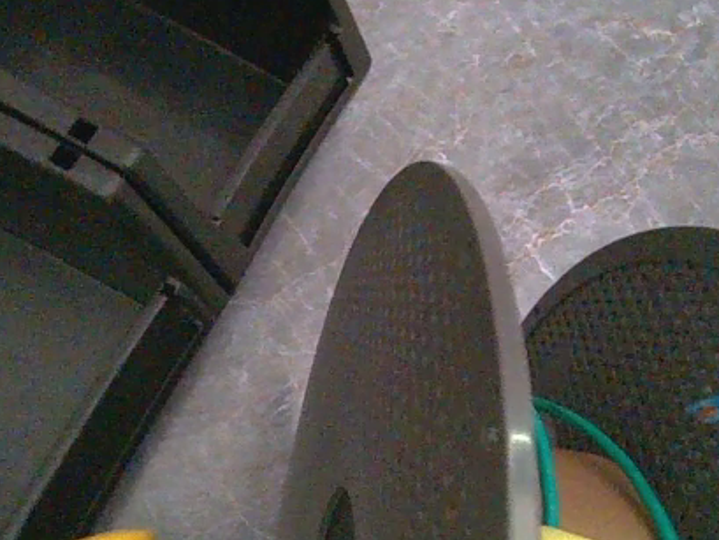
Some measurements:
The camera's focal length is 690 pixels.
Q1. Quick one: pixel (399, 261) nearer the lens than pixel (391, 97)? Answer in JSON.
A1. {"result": true}

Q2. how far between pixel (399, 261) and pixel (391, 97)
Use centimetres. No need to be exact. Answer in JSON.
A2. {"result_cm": 21}

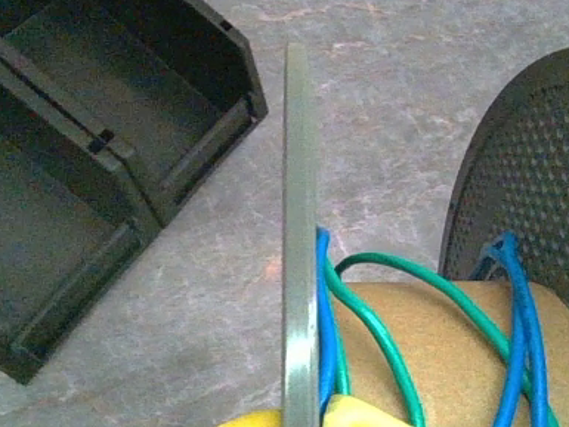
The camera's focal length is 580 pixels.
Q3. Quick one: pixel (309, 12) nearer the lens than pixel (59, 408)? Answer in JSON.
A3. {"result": false}

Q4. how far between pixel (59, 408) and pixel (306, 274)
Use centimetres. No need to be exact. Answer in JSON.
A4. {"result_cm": 34}

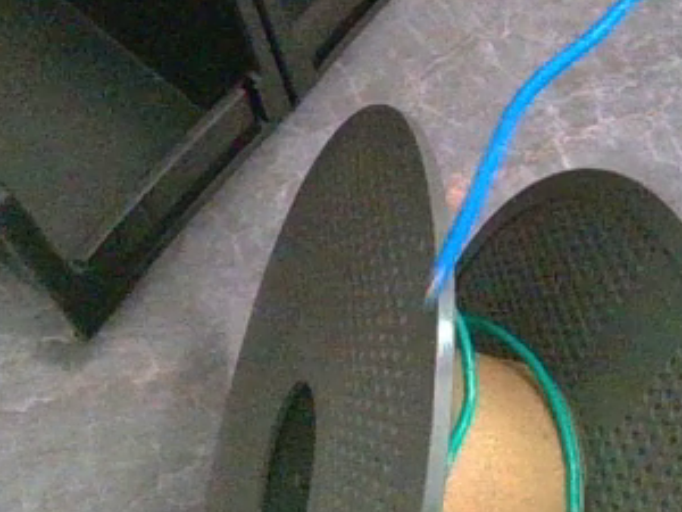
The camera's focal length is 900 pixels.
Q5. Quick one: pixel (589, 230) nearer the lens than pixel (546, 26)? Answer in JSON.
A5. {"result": true}

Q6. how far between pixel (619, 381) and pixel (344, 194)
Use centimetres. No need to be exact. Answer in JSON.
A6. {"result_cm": 8}

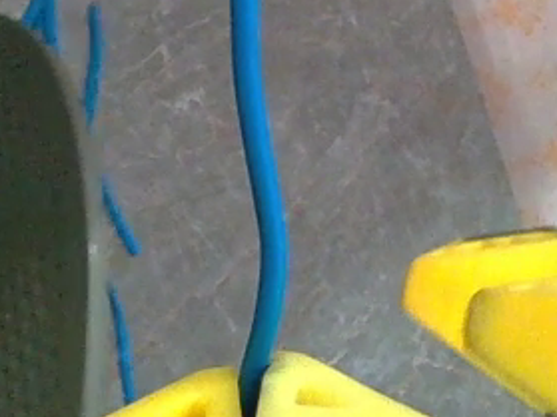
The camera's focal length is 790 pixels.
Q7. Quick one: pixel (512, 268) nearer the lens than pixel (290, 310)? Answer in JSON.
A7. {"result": true}

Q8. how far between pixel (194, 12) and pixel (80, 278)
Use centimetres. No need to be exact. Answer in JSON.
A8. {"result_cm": 34}

